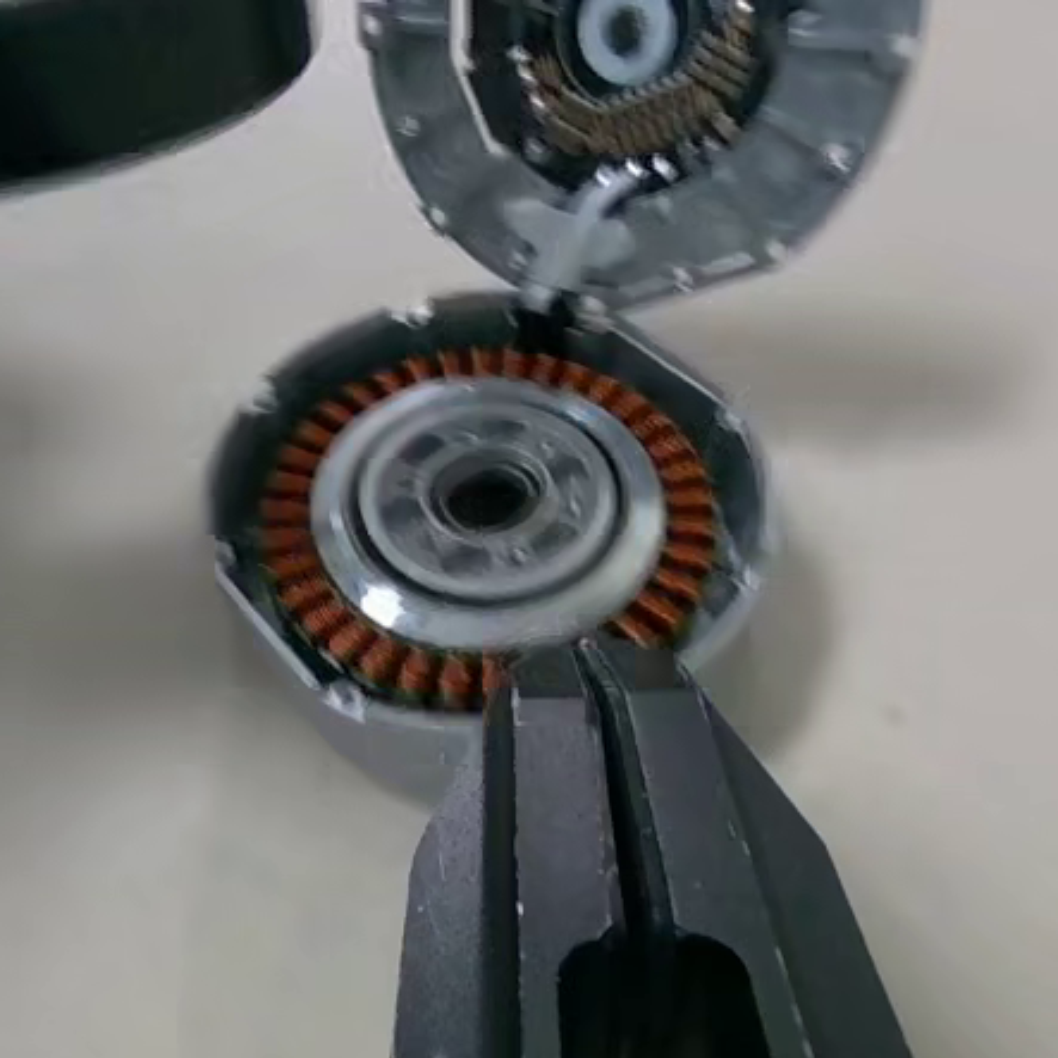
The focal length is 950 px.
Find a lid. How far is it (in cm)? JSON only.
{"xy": [629, 154], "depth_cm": 16.3}
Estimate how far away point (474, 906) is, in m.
0.06
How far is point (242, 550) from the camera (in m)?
0.15
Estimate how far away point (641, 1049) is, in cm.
6.4
